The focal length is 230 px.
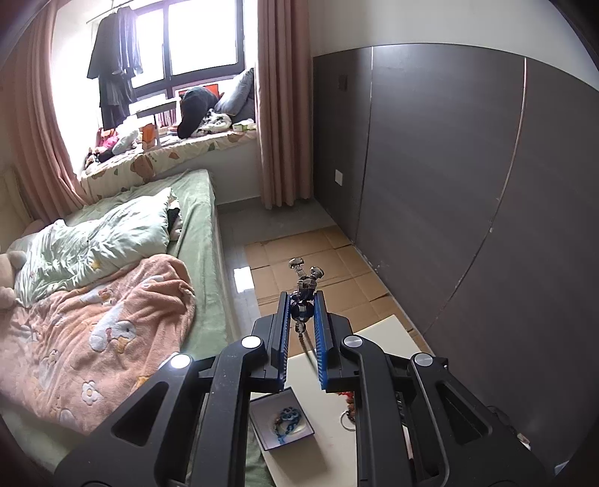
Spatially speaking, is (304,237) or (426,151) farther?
(304,237)

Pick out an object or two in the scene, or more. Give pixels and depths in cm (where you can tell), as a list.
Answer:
- blue bead bracelet (286,418)
- white table (385,331): 55.7 cm
- bed (112,281): 64.8 cm
- dark wall (467,187): 61.1 cm

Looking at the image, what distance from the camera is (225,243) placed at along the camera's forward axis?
61.91 inches

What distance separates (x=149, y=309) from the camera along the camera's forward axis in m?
0.522

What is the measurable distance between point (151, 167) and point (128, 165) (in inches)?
8.15

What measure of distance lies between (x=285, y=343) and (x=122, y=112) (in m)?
2.347

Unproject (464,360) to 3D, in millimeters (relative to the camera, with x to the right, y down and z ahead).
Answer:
(700, 509, 690)

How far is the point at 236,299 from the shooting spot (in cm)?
120.5

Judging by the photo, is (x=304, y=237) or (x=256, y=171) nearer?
(x=304, y=237)

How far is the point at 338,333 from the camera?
0.288 ft

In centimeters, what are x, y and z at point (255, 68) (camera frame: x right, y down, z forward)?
(-29.1, -113.2, 119.0)

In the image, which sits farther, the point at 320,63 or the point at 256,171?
the point at 256,171

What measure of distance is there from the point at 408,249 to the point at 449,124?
23.66 inches

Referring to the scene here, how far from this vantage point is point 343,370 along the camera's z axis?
0.228 ft

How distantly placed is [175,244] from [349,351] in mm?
935

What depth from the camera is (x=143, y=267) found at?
66.4 cm

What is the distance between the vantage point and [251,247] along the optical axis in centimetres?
154.7

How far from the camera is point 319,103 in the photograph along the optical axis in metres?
1.449
